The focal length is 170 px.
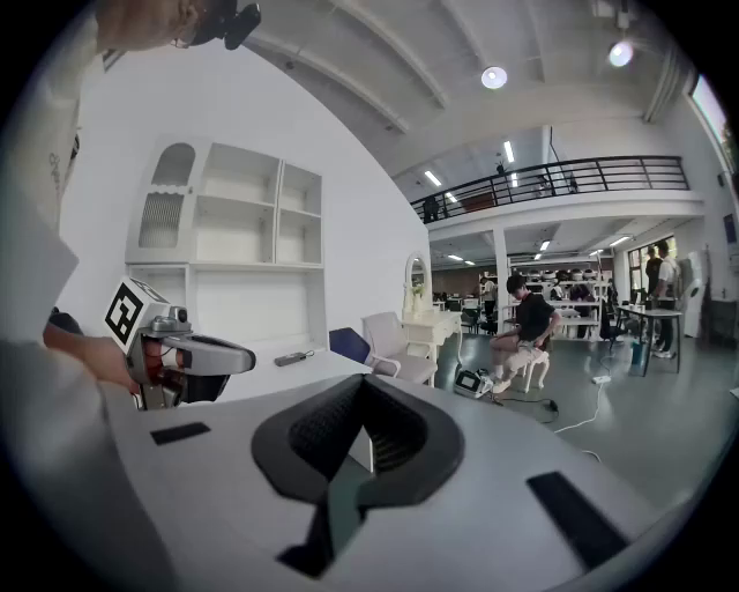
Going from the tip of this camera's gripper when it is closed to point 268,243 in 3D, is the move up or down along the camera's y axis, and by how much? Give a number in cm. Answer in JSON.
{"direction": "up", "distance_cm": 32.1}

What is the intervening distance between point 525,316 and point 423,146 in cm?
511.5

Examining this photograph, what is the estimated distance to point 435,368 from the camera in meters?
1.452

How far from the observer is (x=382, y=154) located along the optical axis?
15.182ft

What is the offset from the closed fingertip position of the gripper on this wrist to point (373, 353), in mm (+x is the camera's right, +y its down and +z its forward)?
(67, 484, 1361)

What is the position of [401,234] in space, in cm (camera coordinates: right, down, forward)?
(41.9, -69.4, 203.6)

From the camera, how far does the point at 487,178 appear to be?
3.174 metres

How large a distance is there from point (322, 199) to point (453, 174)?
5.417 metres

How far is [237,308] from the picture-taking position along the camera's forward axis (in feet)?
2.898

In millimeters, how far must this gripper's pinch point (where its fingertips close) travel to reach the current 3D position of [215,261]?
869

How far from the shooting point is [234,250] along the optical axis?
34.15 inches

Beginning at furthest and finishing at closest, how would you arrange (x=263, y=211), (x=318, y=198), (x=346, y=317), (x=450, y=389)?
(x=450, y=389) → (x=346, y=317) → (x=318, y=198) → (x=263, y=211)

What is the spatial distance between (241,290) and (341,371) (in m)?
0.737

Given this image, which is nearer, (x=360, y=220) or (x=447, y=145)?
(x=360, y=220)

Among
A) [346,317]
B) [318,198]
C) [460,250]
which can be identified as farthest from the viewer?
[460,250]

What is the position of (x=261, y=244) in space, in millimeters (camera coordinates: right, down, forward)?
(-657, -293, 979)

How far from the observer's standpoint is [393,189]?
1.974 meters

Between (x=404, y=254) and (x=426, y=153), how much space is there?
410.6cm

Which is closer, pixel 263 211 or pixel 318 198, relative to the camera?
pixel 263 211

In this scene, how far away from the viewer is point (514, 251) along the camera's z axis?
4.307 meters

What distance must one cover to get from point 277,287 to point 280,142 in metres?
1.095

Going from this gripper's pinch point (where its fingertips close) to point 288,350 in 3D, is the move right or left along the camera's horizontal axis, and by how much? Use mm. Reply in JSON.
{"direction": "left", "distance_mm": 475}

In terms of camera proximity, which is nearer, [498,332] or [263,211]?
[263,211]

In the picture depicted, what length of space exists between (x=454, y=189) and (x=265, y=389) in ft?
17.037

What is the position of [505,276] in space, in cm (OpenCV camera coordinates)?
(287.1, -30.1, 306.2)

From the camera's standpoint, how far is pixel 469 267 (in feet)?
18.997

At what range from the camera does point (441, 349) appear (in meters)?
2.929
